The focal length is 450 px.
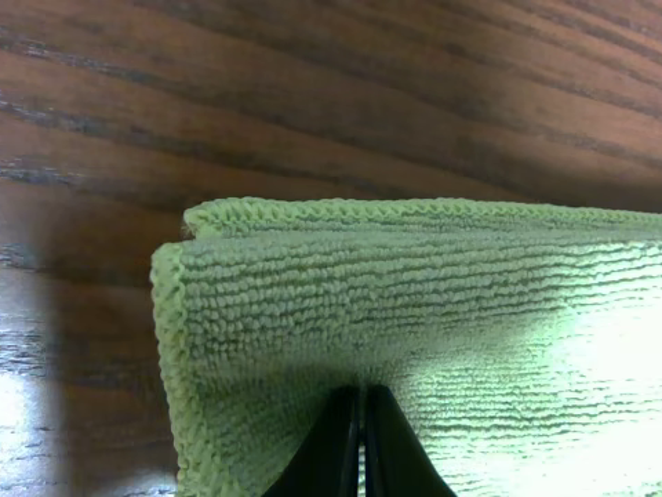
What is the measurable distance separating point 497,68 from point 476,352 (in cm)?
6.3

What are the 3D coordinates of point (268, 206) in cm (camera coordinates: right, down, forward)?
(-1.2, -0.8, 8.5)

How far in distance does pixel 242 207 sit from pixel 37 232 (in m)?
0.03

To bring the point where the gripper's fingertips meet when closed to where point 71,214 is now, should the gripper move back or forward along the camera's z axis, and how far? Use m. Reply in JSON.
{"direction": "back", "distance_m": 0.018}

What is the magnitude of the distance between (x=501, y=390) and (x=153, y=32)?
0.10m

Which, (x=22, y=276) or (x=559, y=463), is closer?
(x=22, y=276)

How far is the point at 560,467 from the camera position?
4.31 inches

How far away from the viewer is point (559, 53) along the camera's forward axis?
102 mm

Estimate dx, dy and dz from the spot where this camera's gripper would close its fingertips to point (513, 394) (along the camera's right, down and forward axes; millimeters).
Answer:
(37, 0, 5)

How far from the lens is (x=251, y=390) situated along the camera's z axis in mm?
84

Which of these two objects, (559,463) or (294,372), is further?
(559,463)

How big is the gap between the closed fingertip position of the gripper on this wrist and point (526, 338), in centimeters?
4.1

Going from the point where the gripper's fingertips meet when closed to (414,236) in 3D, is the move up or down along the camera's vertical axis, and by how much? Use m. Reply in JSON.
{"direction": "up", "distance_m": 0.036}

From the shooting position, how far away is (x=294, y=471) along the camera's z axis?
2.36 inches

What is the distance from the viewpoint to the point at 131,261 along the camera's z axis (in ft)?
0.27

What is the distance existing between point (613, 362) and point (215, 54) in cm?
11.1

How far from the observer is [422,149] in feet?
0.31

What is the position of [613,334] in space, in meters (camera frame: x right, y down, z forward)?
(0.067, 0.020, 0.102)

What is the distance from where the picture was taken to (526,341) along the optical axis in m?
0.10

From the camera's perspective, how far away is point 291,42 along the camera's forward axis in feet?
0.27

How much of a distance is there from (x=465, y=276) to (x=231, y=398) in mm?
50

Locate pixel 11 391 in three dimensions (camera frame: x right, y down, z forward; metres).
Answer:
(-0.054, 0.024, 0.079)

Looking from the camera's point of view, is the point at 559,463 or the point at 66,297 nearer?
the point at 66,297

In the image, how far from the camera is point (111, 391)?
8.4 centimetres
